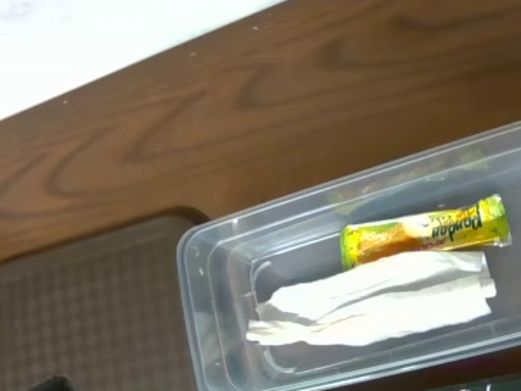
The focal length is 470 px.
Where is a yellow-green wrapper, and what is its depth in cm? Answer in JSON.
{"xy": [472, 224], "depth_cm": 36.4}
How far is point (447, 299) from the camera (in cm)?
35.1
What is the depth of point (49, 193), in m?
0.52
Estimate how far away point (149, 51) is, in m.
0.50
